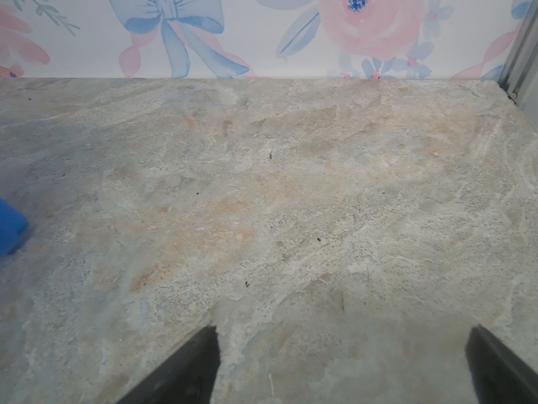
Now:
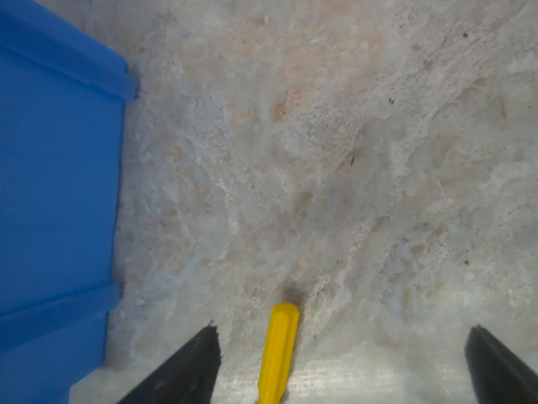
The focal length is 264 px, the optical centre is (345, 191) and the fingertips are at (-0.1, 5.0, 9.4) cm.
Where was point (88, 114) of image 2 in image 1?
out of view
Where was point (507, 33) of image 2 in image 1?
[350, 242]
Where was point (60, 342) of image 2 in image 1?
out of view
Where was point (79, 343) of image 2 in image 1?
out of view
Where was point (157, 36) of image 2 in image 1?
[72, 208]
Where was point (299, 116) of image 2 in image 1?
[157, 288]
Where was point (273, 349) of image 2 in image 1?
out of view
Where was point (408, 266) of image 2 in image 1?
out of view
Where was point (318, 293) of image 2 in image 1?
out of view
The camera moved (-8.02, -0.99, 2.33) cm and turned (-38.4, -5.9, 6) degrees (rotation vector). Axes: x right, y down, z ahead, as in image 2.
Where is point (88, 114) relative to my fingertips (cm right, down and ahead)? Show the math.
In image 1: out of view, so can't triangulate
Depth ≈ 16.5 cm
Right of the camera ≈ -16.1 cm
Down from the camera ≈ -4.5 cm
From the fingertips = (right, down, depth) - fingertips = (-16.1, -4.5, 16.5) - (-0.1, 5.0, 9.4) = (-16.0, -9.5, 7.1) cm
Between the fingers? no
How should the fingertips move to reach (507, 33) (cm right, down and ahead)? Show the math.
In image 1: (350, 242)
Lens distortion: small
With the camera's turn undone = (350, 242) rotated by (38.4, 5.9, -6) degrees = (376, 51)
Parallax in x = 376 - 507 = -131 px
Pixels from centre = 376 - 345 = 31 px
Depth = (focal length × move right - pixels from centre × move ahead) / parallax = (264 × (-8.02) - 31 × 2.33) / (-131) = (-2117.28 - 72.23) / (-131) = -2189.51 / (-131) = 16.7 cm
Right of the camera ≈ 10.3 cm
Down from the camera ≈ -9.4 cm
From the fingertips = (right, down, depth) - fingertips = (10.3, -9.4, 16.7) - (-0.1, 5.0, 9.4) = (10.4, -14.4, 7.3) cm
Between the fingers? no
